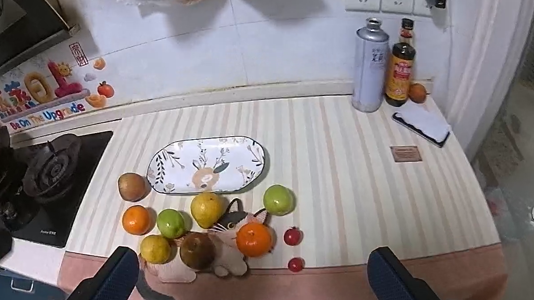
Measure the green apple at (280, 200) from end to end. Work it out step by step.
Actual size ≈ 5.9 cm
Opposite edges: (263, 200), (294, 200)
Size in the image = 294 − 263 = 31 px
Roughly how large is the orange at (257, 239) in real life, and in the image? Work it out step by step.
Actual size ≈ 6.3 cm
Opposite edges: (236, 239), (272, 239)
Size in the image = 272 − 236 = 36 px
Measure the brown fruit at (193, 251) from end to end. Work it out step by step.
Actual size ≈ 6.4 cm
Opposite edges: (179, 251), (215, 251)
Size in the image = 215 − 179 = 36 px
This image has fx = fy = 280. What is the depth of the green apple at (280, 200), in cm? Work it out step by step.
Depth = focal length × actual size ÷ size in the image = 280 × 5.9 ÷ 31 = 53.3 cm
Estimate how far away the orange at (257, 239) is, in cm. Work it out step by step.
Depth = focal length × actual size ÷ size in the image = 280 × 6.3 ÷ 36 = 49.0 cm
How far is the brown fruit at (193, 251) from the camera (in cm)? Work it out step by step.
Depth = focal length × actual size ÷ size in the image = 280 × 6.4 ÷ 36 = 49.8 cm
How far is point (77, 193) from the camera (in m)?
0.650
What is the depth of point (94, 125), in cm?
84.6
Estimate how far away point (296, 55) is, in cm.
66.4
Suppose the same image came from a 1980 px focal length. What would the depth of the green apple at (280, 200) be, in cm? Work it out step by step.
Depth = focal length × actual size ÷ size in the image = 1980 × 5.9 ÷ 31 = 376.8 cm
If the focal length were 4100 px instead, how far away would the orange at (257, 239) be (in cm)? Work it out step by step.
Depth = focal length × actual size ÷ size in the image = 4100 × 6.3 ÷ 36 = 717.5 cm
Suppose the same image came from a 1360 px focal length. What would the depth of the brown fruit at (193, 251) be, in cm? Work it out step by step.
Depth = focal length × actual size ÷ size in the image = 1360 × 6.4 ÷ 36 = 241.8 cm
